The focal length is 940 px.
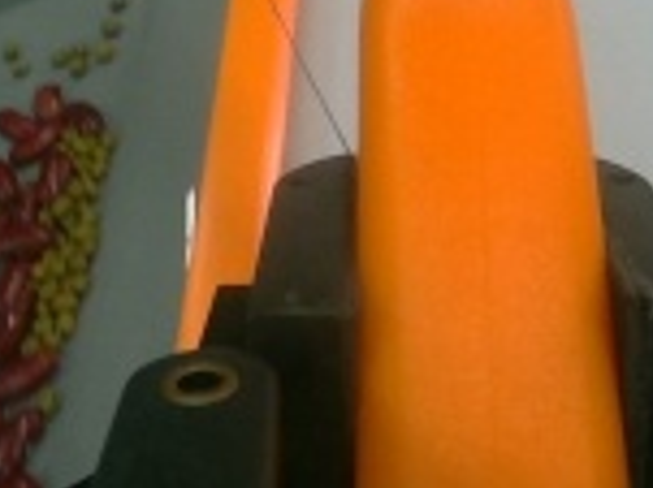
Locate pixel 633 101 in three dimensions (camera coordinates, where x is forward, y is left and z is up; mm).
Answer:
(222, -74, 35)

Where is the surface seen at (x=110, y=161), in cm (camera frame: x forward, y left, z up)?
(24.2, 5.5, 2.1)

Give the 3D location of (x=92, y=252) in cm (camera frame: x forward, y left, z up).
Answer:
(22.9, 5.6, -0.2)

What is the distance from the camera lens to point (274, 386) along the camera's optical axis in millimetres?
73

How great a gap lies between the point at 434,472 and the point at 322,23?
19.7 cm

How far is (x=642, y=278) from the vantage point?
0.259 feet

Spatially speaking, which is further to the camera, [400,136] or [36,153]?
[36,153]

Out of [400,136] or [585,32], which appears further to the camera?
[585,32]

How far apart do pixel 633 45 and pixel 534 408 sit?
0.178m

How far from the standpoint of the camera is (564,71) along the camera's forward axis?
93mm

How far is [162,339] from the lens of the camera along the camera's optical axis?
21.3 centimetres

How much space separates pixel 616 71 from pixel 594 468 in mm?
172

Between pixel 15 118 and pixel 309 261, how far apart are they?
191 mm

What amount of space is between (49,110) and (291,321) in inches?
7.70

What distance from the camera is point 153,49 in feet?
0.847

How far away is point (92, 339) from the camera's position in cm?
21.7

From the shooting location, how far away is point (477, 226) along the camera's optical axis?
0.085m

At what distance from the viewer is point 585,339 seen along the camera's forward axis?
8.1 centimetres

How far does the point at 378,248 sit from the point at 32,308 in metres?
0.156

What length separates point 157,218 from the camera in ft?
0.755
